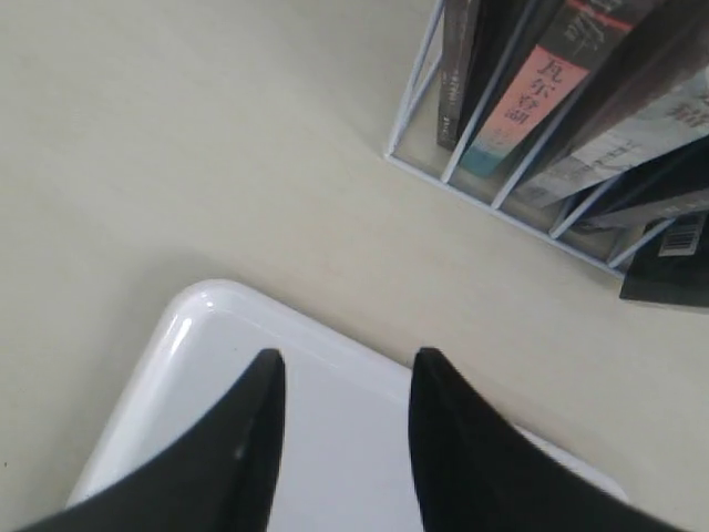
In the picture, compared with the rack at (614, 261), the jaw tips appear lower.
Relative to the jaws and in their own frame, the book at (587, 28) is 6 cm right, 7 cm up and 5 cm forward.
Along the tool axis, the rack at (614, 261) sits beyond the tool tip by 16 cm.
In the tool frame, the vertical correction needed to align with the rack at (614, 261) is 4 cm down.
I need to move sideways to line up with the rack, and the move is 14 cm right.
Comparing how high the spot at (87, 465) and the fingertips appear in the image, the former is lower.
